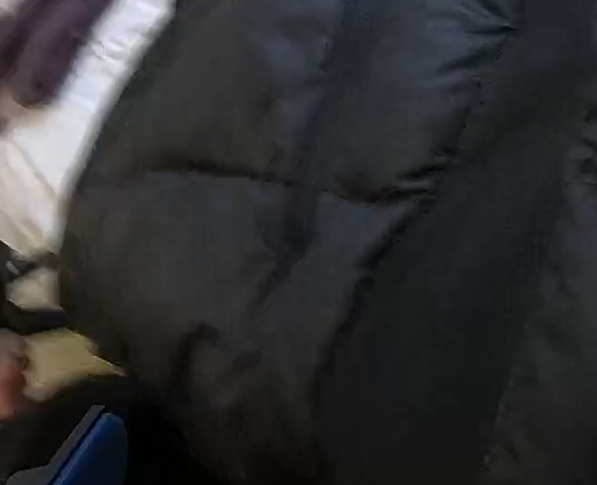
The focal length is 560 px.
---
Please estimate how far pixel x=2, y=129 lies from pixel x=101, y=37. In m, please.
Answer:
Approximately 0.213 metres.
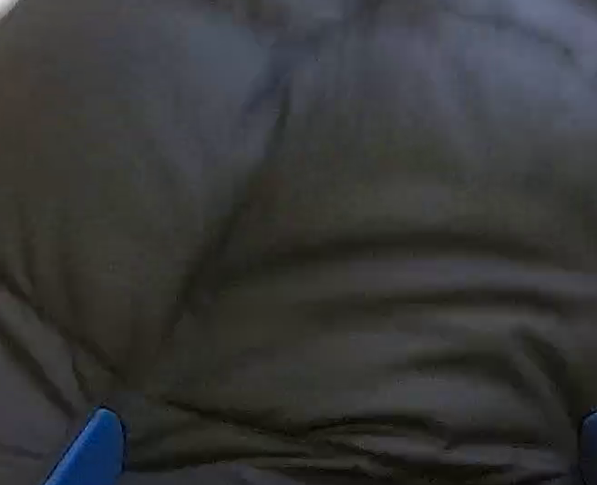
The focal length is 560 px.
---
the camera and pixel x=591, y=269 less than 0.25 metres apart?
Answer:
Yes.
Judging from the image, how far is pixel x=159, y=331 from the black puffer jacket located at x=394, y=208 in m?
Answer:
Approximately 0.059 metres.
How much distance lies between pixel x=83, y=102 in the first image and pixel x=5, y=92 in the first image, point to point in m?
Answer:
Approximately 0.138 metres.
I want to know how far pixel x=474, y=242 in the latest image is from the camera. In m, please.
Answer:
Approximately 0.115 metres.
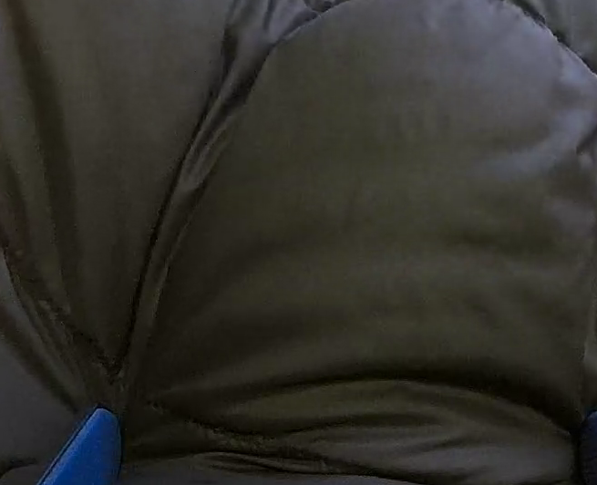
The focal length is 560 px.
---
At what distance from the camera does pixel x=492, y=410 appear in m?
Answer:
Approximately 0.100 metres.
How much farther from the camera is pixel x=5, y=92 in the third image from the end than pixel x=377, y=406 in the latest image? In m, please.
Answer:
0.580 metres.
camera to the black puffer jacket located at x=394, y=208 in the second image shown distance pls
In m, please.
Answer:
Approximately 0.121 metres.
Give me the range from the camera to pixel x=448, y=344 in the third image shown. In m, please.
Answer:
Approximately 0.100 metres.
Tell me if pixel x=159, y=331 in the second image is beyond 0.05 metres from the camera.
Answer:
Yes.
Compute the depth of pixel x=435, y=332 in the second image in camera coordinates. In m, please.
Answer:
Approximately 0.108 metres.
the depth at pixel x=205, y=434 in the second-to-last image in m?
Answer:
Approximately 0.111 metres.
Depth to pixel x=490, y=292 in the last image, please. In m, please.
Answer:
Approximately 0.103 metres.
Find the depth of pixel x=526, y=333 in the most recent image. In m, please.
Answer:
Approximately 0.102 metres.
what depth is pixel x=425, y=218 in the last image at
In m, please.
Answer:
Approximately 0.106 metres.
